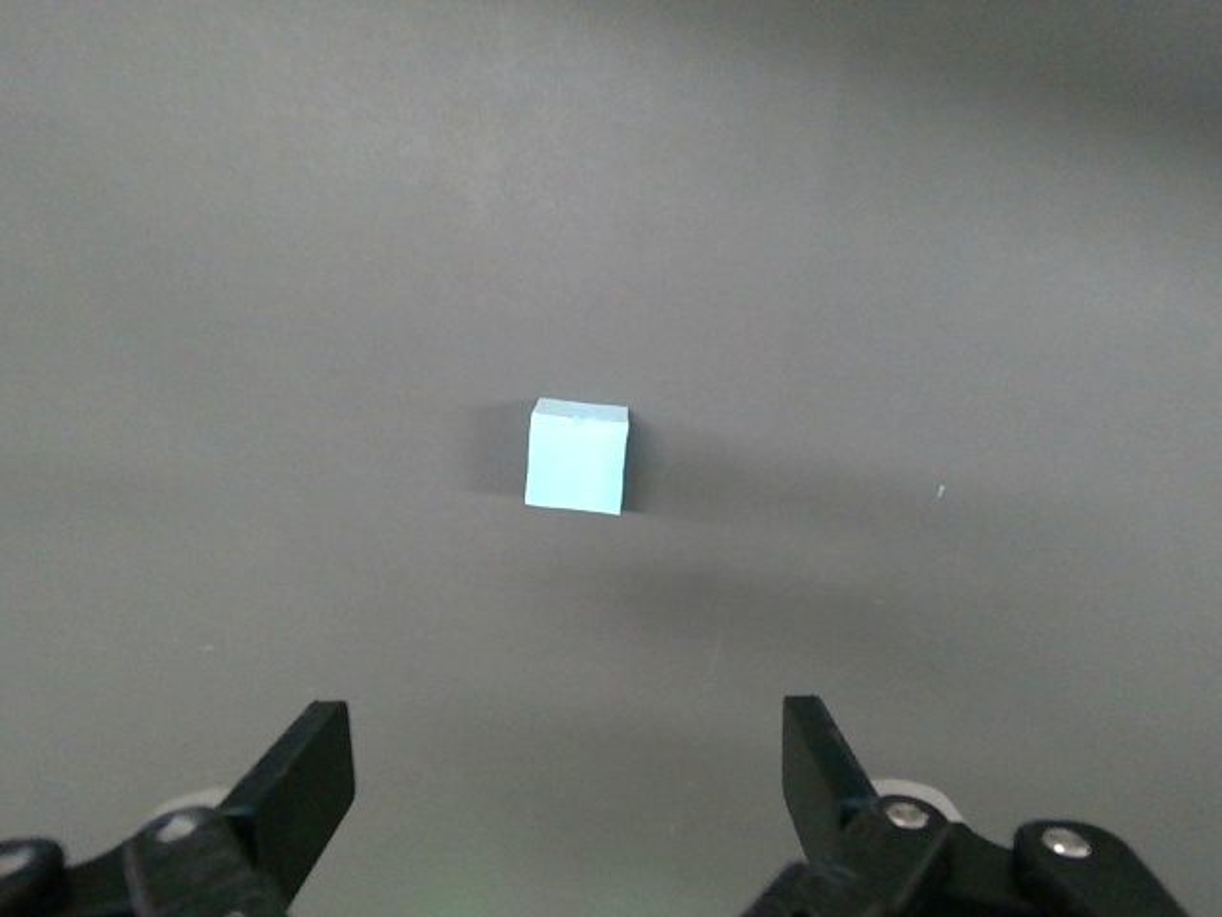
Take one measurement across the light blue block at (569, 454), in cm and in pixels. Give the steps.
Actual size ≈ 5.6 cm
Edges: (529, 450), (622, 460)
Size in the image = √((622 - 529)² + (460 - 450)²) = 94 px
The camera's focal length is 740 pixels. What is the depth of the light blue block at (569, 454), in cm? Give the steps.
Distance from the camera = focal length · actual size / size in the image = 740 · 5.6 / 94 = 44.1 cm
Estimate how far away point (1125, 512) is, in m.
0.517
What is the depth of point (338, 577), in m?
0.537
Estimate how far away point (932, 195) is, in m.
0.467
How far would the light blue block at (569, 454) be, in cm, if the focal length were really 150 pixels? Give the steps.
Distance from the camera = focal length · actual size / size in the image = 150 · 5.6 / 94 = 8.9 cm
